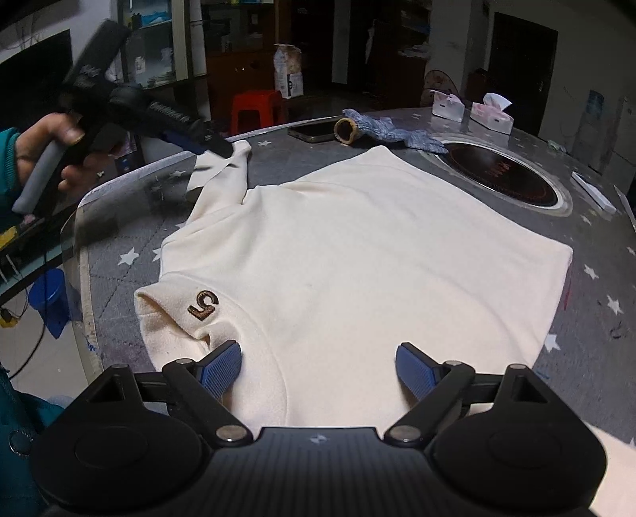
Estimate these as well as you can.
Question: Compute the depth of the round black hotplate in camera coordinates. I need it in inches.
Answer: 15.9 inches

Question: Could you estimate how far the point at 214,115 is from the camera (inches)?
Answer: 70.3 inches

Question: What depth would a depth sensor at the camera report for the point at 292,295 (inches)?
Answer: 7.5 inches

